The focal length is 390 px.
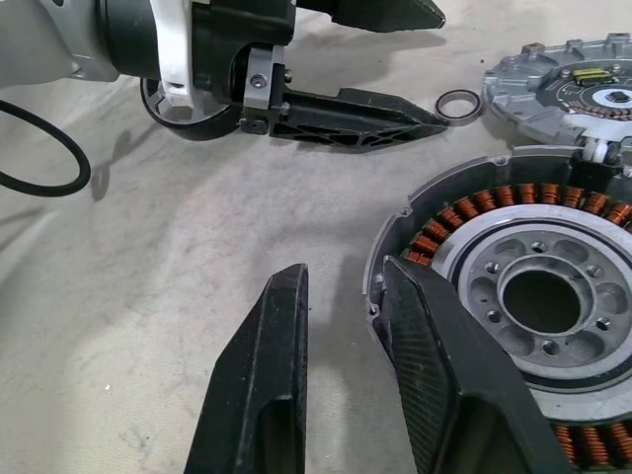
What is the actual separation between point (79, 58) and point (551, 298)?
17.3 cm

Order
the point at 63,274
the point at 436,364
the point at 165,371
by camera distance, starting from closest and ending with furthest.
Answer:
1. the point at 436,364
2. the point at 165,371
3. the point at 63,274

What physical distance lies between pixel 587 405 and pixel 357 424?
0.200 feet

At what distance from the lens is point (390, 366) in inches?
3.99

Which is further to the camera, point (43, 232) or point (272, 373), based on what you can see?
point (43, 232)

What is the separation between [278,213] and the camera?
0.169 metres

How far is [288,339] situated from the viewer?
0.228 ft

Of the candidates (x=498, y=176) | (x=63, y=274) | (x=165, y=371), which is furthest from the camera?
(x=63, y=274)

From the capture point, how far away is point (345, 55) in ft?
0.686

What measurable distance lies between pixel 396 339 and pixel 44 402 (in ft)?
0.516

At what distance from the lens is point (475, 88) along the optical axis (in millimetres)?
169

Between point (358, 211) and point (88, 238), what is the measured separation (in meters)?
0.145

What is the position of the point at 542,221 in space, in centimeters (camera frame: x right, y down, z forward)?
(6.3, -0.4, 10.6)

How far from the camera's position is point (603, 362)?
8.6 centimetres

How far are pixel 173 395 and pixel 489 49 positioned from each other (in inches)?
7.90

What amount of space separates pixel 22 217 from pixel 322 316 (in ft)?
0.679

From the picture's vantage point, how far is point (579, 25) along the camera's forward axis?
167mm

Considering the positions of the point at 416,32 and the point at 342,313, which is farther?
the point at 416,32

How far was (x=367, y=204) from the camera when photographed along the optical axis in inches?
6.17

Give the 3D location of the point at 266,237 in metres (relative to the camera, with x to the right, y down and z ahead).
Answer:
(-0.019, 0.000, 0.165)

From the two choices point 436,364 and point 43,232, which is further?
point 43,232

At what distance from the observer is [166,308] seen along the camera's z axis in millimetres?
164

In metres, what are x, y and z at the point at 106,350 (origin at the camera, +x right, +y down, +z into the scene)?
(-0.087, 0.048, 0.164)
